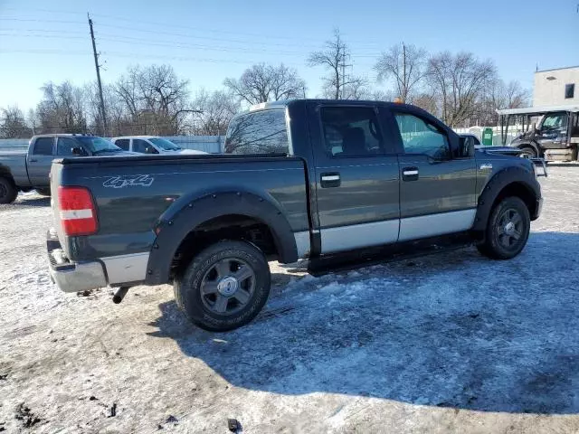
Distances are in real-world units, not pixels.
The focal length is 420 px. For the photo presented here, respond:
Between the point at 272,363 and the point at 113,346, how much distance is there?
1373 millimetres

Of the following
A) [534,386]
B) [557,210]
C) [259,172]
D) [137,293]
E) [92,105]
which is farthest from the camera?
[92,105]

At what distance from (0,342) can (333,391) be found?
2879 mm

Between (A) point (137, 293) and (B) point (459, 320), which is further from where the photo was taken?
(A) point (137, 293)

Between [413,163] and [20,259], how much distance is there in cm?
566

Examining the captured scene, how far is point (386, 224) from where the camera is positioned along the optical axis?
14.3 feet

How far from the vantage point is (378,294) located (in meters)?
4.37

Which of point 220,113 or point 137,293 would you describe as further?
point 220,113

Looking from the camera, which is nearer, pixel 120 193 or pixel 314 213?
pixel 120 193

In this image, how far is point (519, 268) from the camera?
5.06m

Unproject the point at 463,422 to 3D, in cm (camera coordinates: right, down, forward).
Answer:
(102, 120, 246)

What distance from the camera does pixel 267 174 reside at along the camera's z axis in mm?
3621

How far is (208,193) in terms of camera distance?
11.1 ft

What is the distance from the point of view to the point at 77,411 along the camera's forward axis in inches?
104

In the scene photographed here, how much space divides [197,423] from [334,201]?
225 cm

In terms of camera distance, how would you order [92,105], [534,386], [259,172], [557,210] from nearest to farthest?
[534,386] → [259,172] → [557,210] → [92,105]

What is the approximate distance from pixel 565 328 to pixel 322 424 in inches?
93.9

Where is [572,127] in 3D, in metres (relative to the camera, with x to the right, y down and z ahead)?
(12.84, -4.05, 19.05)

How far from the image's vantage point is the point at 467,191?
4.93 metres

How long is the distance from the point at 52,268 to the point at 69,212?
494mm

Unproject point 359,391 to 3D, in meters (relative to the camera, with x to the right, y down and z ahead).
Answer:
(0.46, 1.15, 2.78)

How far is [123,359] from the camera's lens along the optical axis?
10.7ft

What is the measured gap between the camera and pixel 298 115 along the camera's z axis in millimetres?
4008
